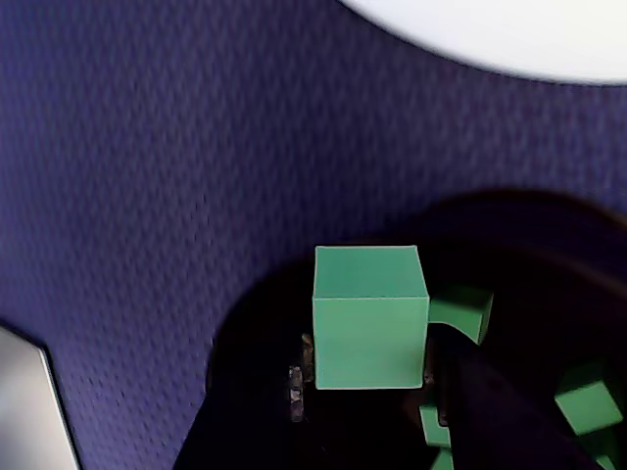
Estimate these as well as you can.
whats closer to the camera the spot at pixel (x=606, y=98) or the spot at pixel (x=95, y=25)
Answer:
The spot at pixel (x=606, y=98).
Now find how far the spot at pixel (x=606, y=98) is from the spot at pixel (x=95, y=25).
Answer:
210 millimeters.
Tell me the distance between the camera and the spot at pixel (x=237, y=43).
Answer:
187 millimeters.
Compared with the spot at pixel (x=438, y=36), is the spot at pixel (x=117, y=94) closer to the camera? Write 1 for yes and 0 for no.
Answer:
0
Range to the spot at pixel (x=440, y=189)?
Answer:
187 millimeters.
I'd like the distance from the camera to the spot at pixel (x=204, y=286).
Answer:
219 millimeters.
